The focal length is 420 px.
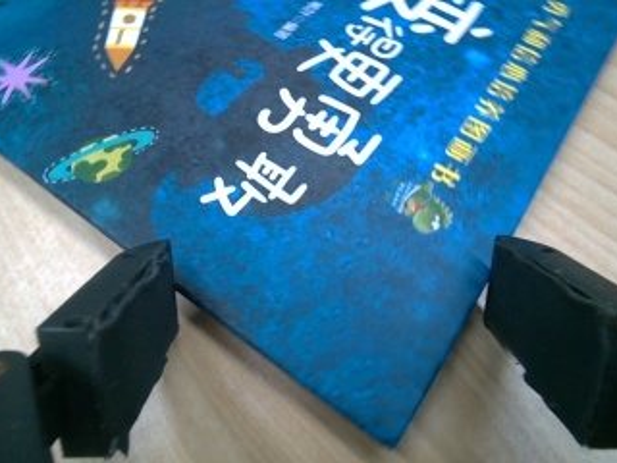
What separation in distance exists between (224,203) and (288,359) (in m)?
0.039

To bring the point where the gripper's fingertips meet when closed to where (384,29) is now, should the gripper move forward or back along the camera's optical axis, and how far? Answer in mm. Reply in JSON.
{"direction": "forward", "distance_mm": 18}

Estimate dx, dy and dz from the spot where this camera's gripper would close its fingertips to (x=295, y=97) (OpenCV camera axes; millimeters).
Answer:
(-9, -43, 3)

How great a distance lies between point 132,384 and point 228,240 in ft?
0.122

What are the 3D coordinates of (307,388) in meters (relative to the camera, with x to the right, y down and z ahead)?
(0.000, 0.033, 0.088)

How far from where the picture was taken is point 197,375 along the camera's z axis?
0.097 metres

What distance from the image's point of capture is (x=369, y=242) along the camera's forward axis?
9.5 centimetres

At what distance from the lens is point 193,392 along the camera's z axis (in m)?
0.095

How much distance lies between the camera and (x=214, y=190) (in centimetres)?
10.0

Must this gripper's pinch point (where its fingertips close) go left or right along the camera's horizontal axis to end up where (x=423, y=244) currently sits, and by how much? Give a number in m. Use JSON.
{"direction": "right", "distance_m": 0.020}

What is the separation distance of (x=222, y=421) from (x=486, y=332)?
0.061 meters

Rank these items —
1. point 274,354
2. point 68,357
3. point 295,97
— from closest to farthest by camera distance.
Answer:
1. point 68,357
2. point 274,354
3. point 295,97

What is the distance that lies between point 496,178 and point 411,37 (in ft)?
0.182

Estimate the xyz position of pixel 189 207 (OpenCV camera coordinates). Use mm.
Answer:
(-28, -6, 98)

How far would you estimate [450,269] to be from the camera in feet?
0.303

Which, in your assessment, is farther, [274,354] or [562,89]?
[562,89]

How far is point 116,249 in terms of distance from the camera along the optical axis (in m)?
0.098

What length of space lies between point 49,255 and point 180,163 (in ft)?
0.147

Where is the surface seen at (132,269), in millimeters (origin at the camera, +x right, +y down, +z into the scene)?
(-32, 7, 74)

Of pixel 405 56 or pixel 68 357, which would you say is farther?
pixel 405 56

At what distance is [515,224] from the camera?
98 mm

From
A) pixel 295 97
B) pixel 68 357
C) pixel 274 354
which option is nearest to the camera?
pixel 68 357

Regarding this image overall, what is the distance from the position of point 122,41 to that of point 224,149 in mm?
59

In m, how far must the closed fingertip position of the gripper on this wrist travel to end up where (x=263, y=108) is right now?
0.043

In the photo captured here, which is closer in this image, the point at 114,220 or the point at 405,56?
the point at 114,220

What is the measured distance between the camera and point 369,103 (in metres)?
0.114

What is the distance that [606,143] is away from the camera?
0.423 feet
